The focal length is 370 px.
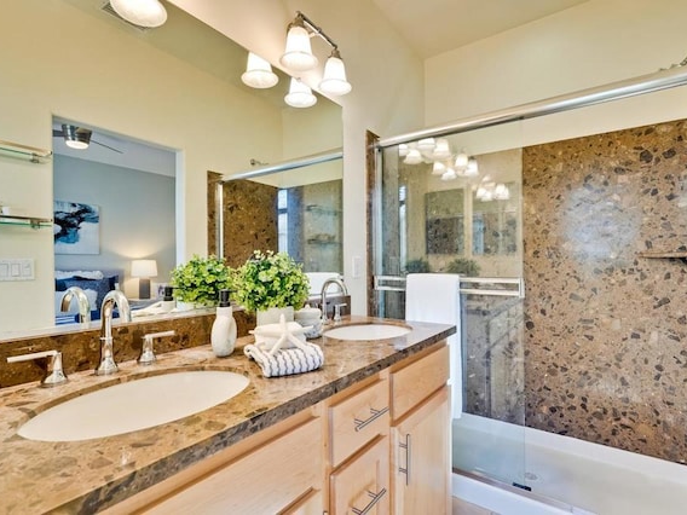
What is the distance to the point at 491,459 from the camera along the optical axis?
1.99 meters

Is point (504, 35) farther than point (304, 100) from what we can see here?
Yes

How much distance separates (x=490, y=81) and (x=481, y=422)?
2.22 meters

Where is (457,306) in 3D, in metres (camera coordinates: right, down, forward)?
(0.64, 0.27, 2.08)

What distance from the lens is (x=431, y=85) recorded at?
278cm

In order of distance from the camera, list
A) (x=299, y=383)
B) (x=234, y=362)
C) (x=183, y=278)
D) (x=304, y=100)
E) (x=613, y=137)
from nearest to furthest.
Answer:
(x=299, y=383) < (x=234, y=362) < (x=183, y=278) < (x=304, y=100) < (x=613, y=137)

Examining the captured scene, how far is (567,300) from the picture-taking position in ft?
7.35

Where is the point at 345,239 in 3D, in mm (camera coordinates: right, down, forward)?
(12, -93, 1978)

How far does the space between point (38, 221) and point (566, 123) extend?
259 centimetres

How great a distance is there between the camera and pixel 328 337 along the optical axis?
1.41 meters

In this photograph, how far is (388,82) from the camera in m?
2.35

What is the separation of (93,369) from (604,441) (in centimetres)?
257

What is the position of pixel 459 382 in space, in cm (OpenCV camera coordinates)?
(65, 70, 208)

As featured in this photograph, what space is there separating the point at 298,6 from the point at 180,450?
1.81 m

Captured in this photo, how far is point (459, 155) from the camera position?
2271 mm

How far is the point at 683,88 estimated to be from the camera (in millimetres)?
1911

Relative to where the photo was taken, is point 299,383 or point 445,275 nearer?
point 299,383

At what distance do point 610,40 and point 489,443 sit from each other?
242cm

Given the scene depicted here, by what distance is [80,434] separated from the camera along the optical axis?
0.73 meters

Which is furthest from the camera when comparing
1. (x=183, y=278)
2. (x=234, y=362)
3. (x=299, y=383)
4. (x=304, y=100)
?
(x=304, y=100)

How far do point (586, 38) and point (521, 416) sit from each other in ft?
7.50

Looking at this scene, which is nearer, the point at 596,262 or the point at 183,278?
the point at 183,278

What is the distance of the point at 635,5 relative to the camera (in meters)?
2.05
